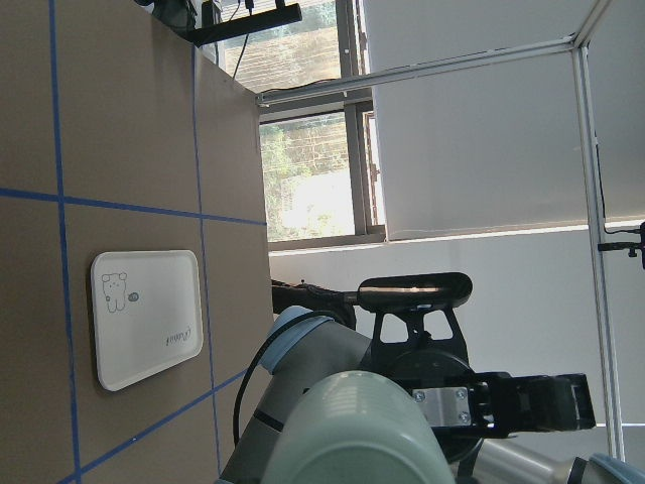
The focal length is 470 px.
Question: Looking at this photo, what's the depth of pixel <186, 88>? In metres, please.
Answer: Looks like 1.050 metres.

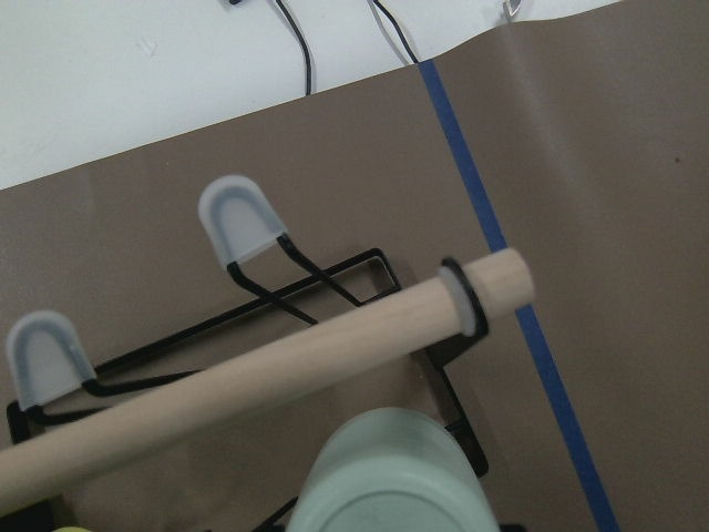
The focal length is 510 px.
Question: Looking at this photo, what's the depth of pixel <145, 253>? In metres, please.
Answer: Looks like 0.322 metres.

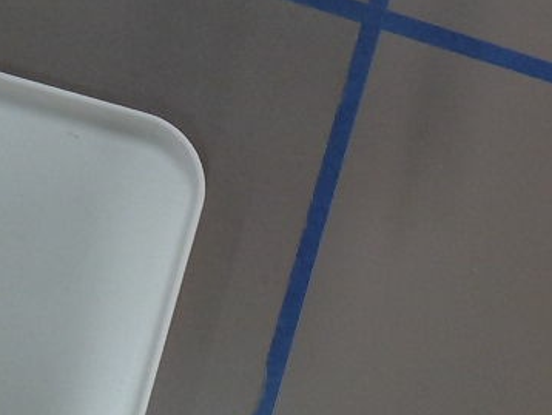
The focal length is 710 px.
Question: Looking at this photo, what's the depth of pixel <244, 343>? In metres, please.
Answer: Looks like 0.337 metres.

